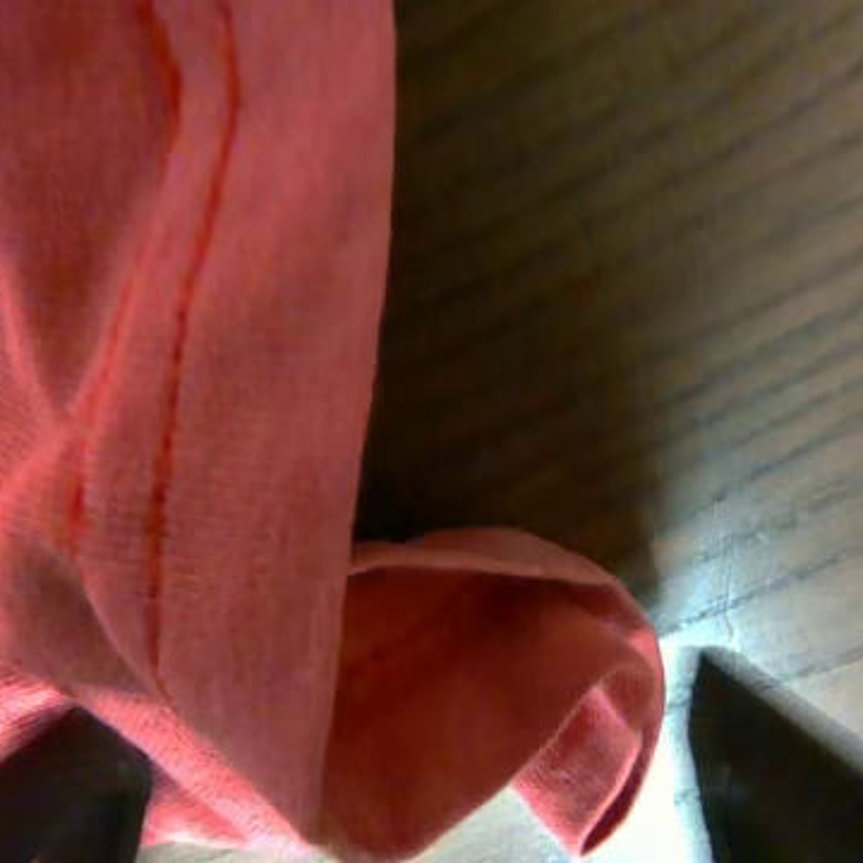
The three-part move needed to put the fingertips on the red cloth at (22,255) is 3.4 centimeters to the left, 5.7 centimeters up and 0.4 centimeters back.
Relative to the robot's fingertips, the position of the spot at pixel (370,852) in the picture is lower.
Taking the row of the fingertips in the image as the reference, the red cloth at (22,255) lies above it.
